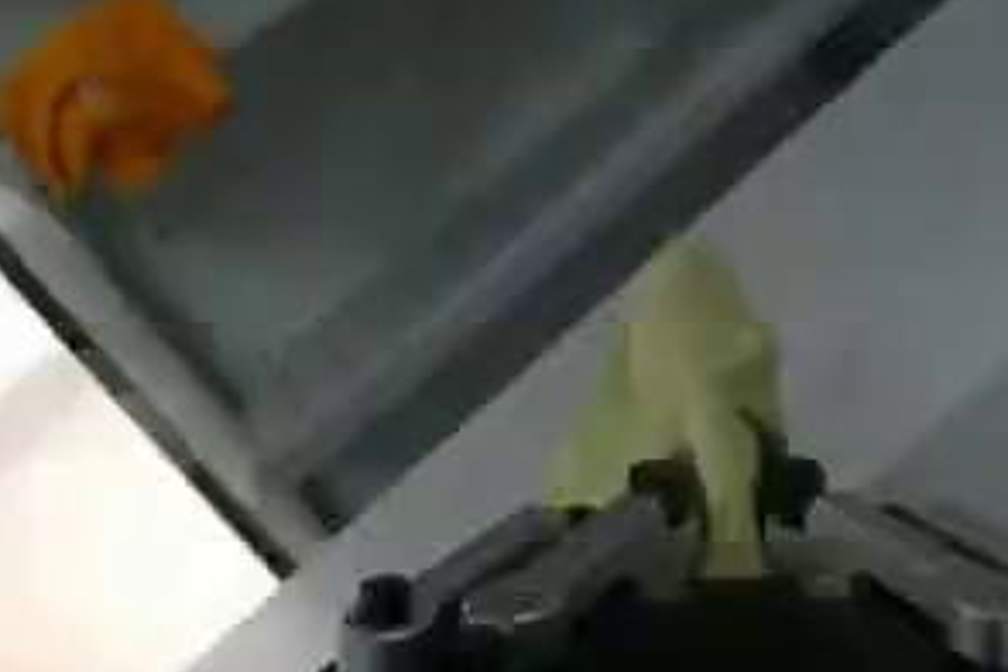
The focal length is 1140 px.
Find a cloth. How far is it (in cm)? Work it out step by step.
Location: (114, 90)
Edges: (28, 167), (194, 34)
Size in the image = sqrt((194 - 28)**2 + (167 - 34)**2) = 213 px
True size ~ 18.7 cm
Distance = focal length * true size / size in the image = 1140 * 18.7 / 213 = 100.1 cm
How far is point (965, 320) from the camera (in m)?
0.375
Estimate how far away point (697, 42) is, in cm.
147.6
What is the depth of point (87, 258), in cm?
134.6
